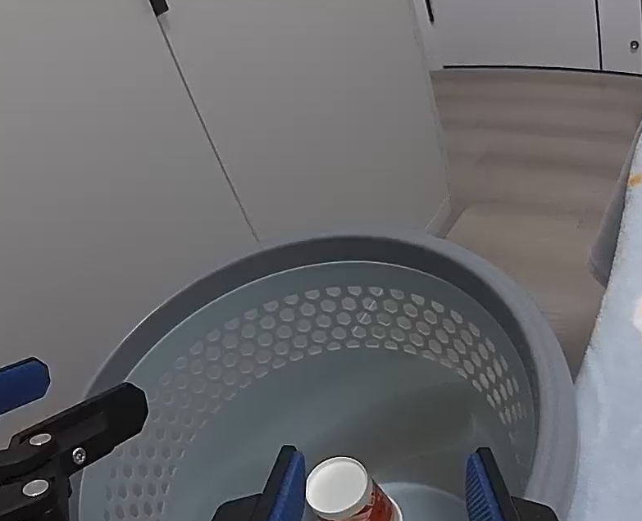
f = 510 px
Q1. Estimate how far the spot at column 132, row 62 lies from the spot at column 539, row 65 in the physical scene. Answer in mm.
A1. 1638 millimetres

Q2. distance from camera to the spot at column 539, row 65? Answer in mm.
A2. 1651 millimetres

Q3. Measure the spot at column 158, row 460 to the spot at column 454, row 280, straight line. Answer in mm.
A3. 221 millimetres

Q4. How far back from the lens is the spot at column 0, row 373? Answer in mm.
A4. 185 millimetres

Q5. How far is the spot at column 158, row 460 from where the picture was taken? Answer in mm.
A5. 303 millimetres

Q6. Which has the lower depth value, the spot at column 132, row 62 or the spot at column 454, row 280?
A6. the spot at column 454, row 280

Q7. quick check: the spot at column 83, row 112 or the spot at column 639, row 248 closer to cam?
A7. the spot at column 639, row 248

